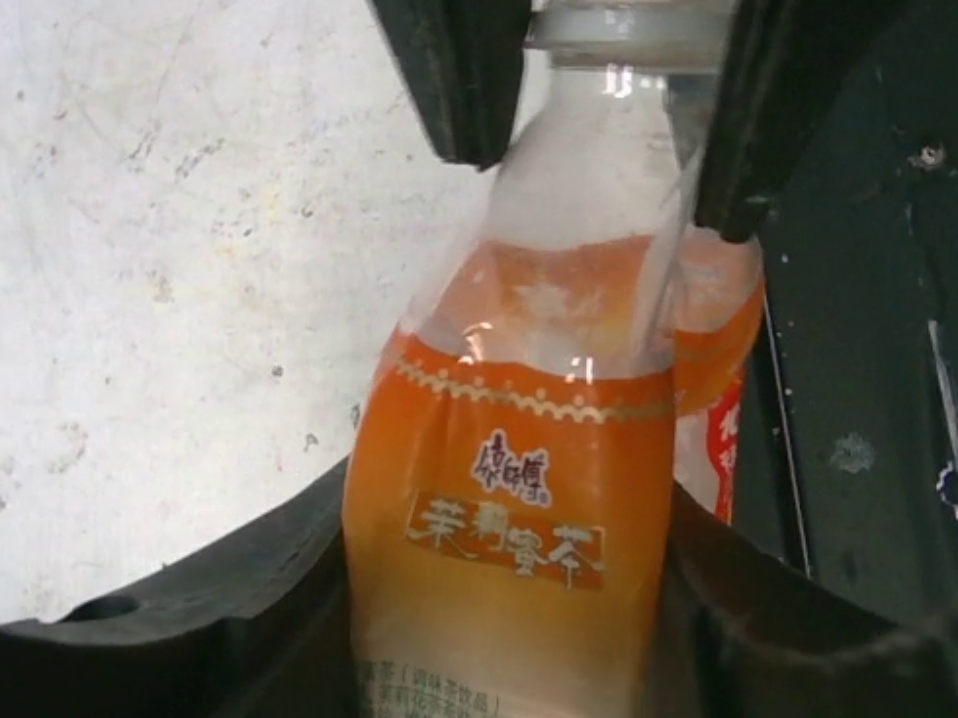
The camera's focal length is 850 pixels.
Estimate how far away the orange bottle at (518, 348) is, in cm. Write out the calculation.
True size ≈ 3.4 cm
Opposite edges: (394, 330), (673, 372)
Size in the image = √((673 − 394)² + (372 − 330)²) = 282 px
Distance = focal length × true size / size in the image = 850 × 3.4 / 282 = 10.2 cm
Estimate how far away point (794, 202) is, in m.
0.367
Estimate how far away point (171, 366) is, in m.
0.402
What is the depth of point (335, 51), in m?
0.419
